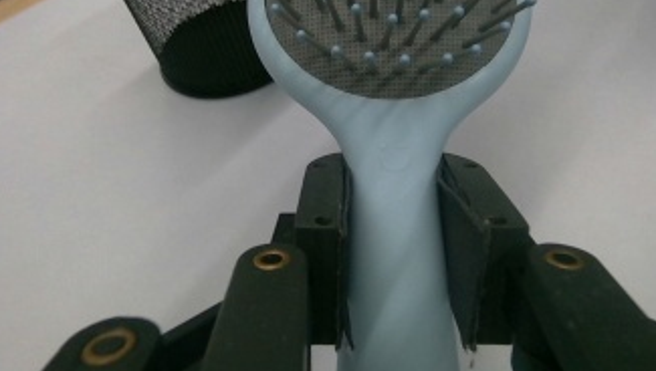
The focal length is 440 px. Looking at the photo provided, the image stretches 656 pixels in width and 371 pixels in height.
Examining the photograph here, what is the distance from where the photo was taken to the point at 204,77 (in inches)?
8.54

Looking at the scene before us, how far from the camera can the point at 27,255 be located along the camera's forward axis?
185 millimetres

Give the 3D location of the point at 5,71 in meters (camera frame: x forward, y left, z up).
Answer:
(0.270, 0.197, 0.070)

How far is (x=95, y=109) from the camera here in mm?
234

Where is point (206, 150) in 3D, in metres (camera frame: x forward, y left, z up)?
(0.204, 0.056, 0.016)

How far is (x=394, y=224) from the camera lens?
82 millimetres

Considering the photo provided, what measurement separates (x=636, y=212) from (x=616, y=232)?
1.2 centimetres

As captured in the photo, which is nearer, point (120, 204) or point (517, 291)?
point (517, 291)

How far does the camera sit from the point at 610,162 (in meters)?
0.165

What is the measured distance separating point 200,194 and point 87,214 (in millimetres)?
50

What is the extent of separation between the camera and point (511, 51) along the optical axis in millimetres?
89

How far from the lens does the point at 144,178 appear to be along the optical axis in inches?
7.85

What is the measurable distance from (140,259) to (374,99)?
0.130m

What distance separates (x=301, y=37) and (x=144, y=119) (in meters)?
0.165

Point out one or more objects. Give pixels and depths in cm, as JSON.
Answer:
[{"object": "light blue hairbrush", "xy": [392, 75], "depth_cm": 8.4}]

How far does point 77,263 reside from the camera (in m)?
0.179

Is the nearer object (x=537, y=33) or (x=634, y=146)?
(x=634, y=146)

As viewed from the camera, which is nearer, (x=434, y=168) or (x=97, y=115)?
(x=434, y=168)
